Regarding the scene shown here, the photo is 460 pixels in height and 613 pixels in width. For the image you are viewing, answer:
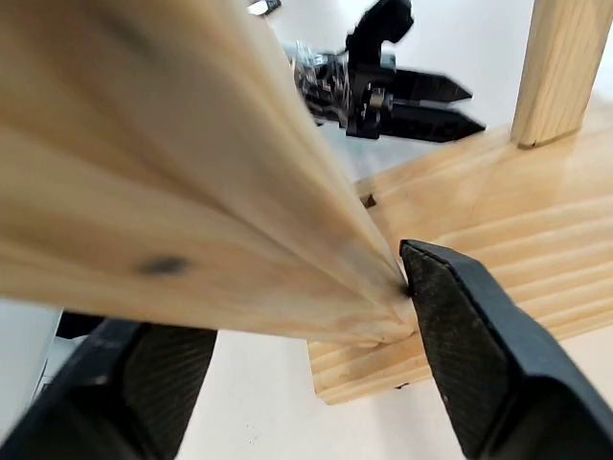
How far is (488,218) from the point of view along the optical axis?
0.552ft

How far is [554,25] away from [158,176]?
0.630 ft

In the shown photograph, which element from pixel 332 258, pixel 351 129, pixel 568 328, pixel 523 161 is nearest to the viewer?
pixel 332 258

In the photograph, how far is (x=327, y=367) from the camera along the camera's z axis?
152 millimetres

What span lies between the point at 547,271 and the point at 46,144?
0.604 ft

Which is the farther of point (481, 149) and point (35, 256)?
point (481, 149)

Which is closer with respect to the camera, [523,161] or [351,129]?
[523,161]

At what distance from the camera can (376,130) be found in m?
0.235

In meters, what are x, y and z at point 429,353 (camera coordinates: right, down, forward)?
(0.032, 0.031, 0.079)

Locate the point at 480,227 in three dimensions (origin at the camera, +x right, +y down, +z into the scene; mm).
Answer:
(96, -7, 166)

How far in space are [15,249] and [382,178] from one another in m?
0.196

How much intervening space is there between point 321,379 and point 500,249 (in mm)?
117

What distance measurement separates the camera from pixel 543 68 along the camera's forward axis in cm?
15.1

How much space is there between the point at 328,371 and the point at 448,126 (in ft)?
0.724

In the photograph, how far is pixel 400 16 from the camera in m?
0.197

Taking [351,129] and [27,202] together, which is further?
[351,129]

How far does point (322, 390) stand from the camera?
0.147 m

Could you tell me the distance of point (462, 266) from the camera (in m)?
0.068

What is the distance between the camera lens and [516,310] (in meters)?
0.057

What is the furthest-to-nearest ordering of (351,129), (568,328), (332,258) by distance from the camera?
(351,129) → (568,328) → (332,258)

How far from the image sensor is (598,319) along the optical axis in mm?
131

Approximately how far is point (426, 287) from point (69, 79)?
0.081 metres

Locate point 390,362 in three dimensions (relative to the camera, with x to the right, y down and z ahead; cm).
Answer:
(3.7, 5.9, 13.9)
